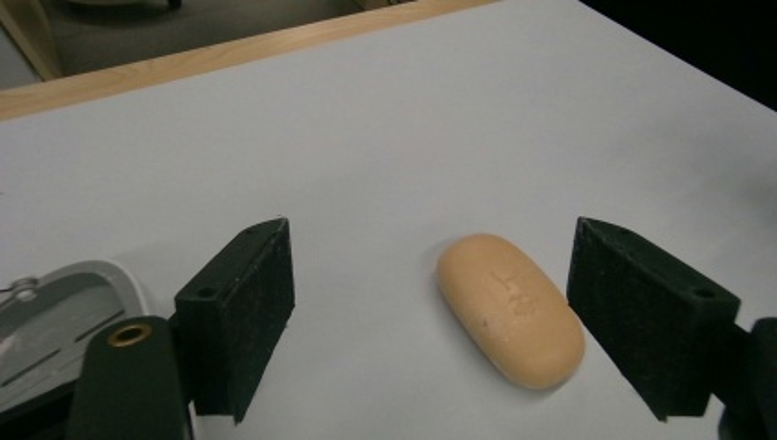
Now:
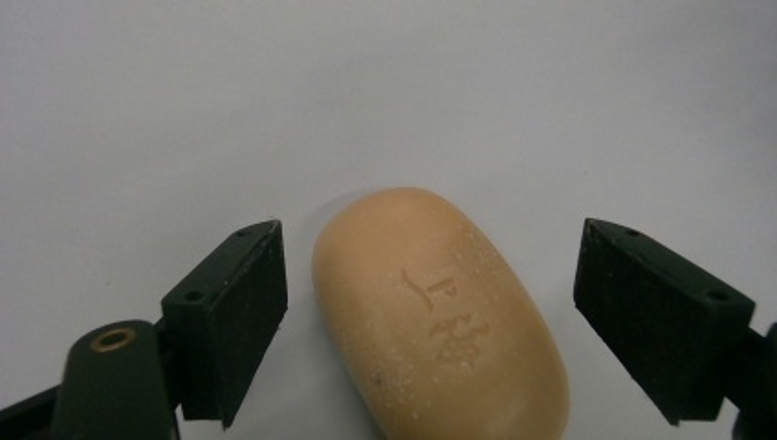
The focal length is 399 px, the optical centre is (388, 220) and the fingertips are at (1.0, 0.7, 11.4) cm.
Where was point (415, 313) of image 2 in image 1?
[500, 291]
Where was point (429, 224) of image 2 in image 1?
[500, 250]
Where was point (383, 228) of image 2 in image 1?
[477, 251]
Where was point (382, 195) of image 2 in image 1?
[472, 236]
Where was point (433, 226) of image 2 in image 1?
[503, 250]
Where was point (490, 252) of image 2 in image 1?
[533, 264]
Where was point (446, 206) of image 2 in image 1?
[507, 242]
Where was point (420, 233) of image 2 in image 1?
[496, 254]
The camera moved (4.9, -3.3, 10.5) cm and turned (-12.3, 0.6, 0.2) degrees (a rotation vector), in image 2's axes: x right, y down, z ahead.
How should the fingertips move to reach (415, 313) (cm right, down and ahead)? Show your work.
Match in image 1: (500, 291)
Lens distortion: small
Without the rotation = (500, 291) rotated by (12.3, -0.6, -0.2) degrees = (494, 204)
Shift in y = 204 - 313 = -109 px
Pixels from centre = 204 - 220 = -16 px
Depth = (focal length * move down - pixels from centre * move ahead) / shift = (399 * (-3.3) - (-16) * 10.5) / (-109) = (-1316.7 - (-168)) / (-109) = -1148.7 / (-109) = 10.5 cm
Right of the camera = (x - centre x) * depth / focal length = (415 - 388) * 10.5 / 399 = 0.7 cm
Down from the camera = (y - centre y) * depth / focal length = (313 - 220) * 10.5 / 399 = 2.4 cm
Offset = (right, down, depth) - fingertips = (0.7, 2.4, 10.5) - (1.0, 0.7, 11.4) = (-0.3, 1.7, -0.9) cm
Would the fingertips close on that exact spot? maybe
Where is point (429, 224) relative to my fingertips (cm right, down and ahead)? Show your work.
Match in image 1: (500, 250)
Lens distortion: small
Without the rotation = (500, 250) rotated by (12.3, -0.6, -0.2) degrees = (496, 164)
Shift in x = 496 - 429 = 67 px
Pixels from centre = 496 - 388 = 108 px
Depth = (focal length * move right - pixels from centre * move ahead) / shift = (399 * 4.9 - 108 * 10.5) / 67 = (1955.1 - 1134) / 67 = 821.1 / 67 = 12.3 cm
Right of the camera = (x - centre x) * depth / focal length = (429 - 388) * 12.3 / 399 = 1.3 cm
Down from the camera = (y - centre y) * depth / focal length = (224 - 220) * 12.3 / 399 = 0.1 cm
Offset = (right, down, depth) - fingertips = (1.3, 0.1, 12.3) - (1.0, 0.7, 11.4) = (0.3, -0.6, 0.9) cm
Would the fingertips close on that exact spot? maybe
